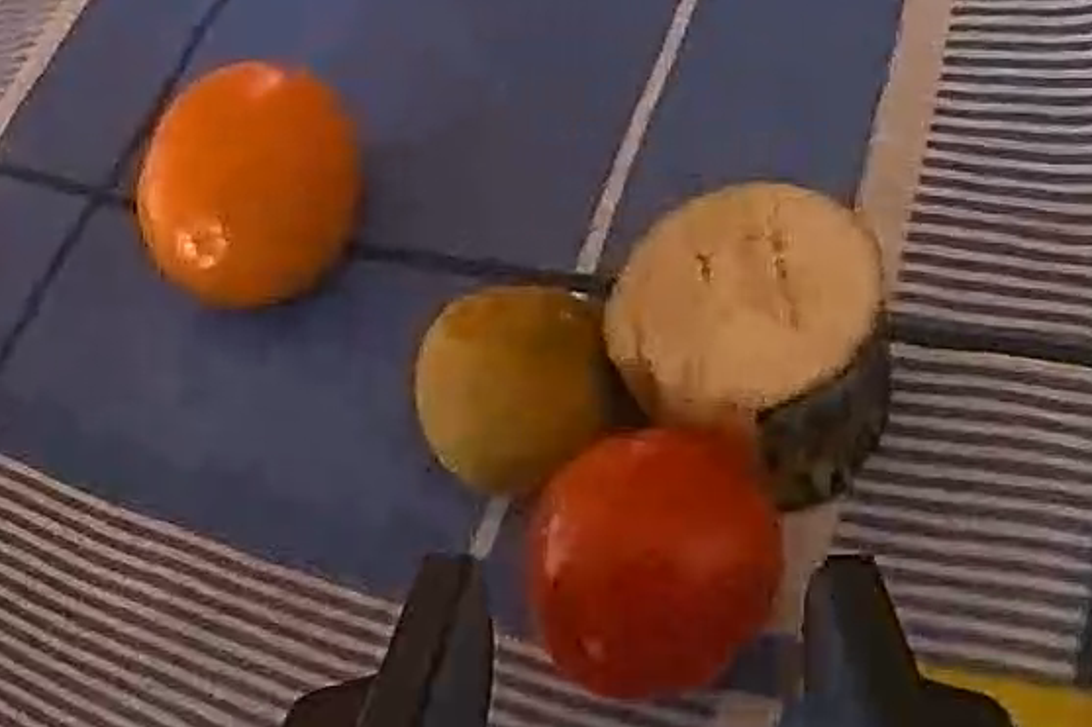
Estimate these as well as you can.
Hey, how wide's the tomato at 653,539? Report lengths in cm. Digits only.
2.7

